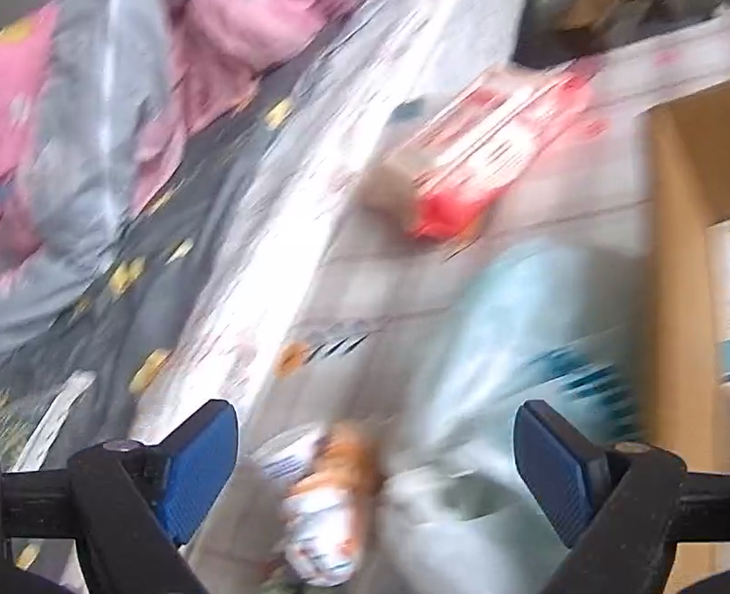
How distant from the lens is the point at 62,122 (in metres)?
0.958

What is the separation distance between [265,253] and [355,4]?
68.9 cm

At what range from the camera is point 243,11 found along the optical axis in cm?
108.1

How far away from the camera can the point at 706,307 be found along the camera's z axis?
0.307 meters

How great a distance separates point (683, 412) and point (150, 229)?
33.69 inches

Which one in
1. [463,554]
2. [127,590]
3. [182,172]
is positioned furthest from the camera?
[182,172]

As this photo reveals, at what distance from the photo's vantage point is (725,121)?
315 mm

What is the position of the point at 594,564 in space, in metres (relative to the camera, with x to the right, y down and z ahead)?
(0.024, 0.029, 0.065)

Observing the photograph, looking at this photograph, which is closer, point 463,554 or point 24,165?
point 463,554

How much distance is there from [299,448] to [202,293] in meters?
0.333

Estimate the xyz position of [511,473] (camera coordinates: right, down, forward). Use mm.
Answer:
(58, 70, 257)

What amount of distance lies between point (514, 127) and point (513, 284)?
0.264 m

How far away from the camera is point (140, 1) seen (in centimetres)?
92.5

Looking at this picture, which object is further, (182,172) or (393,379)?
(182,172)

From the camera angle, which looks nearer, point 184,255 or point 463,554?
point 463,554

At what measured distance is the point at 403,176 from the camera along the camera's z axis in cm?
57.2

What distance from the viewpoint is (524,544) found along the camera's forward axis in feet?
0.795

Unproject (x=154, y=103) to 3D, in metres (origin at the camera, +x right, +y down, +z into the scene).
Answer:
(-0.337, -0.306, 1.014)

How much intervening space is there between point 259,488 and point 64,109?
74.5 centimetres

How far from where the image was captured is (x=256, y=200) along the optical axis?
2.556 ft

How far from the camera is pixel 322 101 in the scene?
86.8 centimetres

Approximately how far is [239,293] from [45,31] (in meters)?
0.927

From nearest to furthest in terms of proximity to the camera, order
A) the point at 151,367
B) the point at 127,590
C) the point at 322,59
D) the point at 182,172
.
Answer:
the point at 127,590
the point at 151,367
the point at 322,59
the point at 182,172
